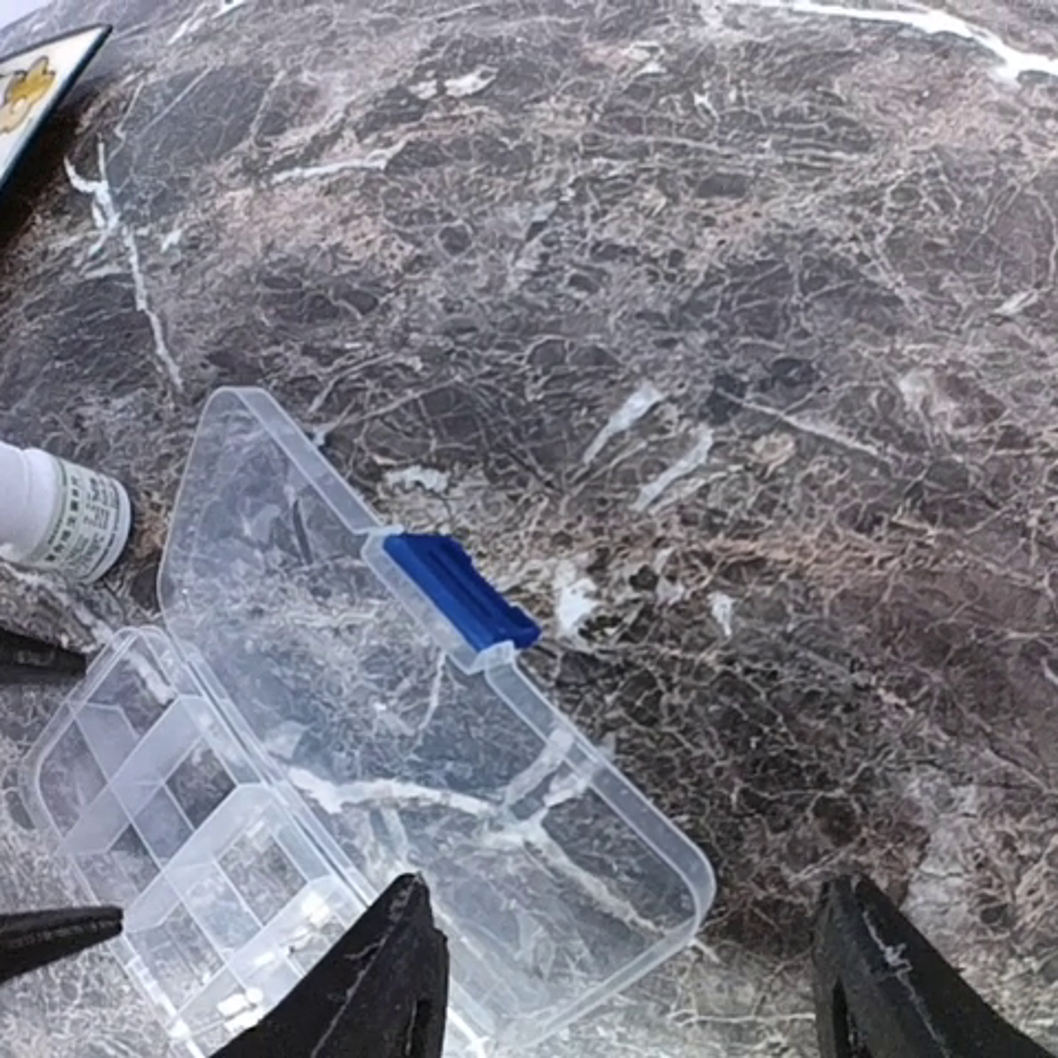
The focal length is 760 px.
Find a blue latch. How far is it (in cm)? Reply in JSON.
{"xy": [439, 567], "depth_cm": 11.8}
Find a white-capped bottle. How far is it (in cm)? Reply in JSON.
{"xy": [54, 516], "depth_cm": 14.8}
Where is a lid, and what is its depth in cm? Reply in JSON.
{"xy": [331, 728], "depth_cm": 15.5}
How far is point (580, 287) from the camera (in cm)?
17.6
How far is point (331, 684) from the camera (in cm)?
15.8
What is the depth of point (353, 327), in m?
0.182
